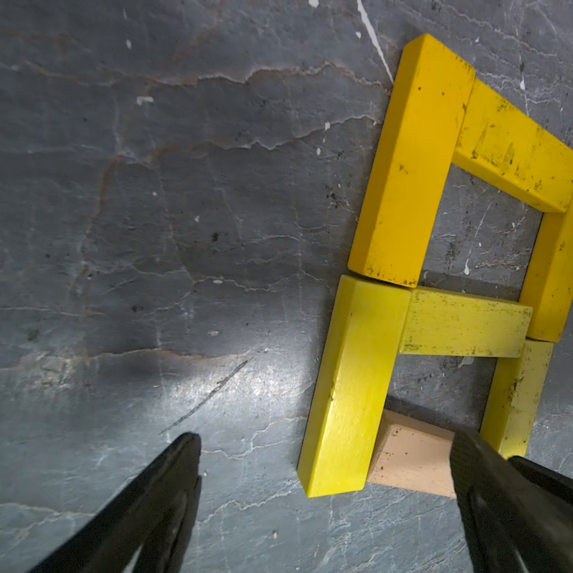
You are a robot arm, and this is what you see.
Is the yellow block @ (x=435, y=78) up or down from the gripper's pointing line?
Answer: up
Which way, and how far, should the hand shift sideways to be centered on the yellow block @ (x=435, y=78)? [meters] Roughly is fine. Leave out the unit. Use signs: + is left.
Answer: -0.04
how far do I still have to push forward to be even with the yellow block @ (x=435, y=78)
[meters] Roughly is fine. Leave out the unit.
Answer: 0.08
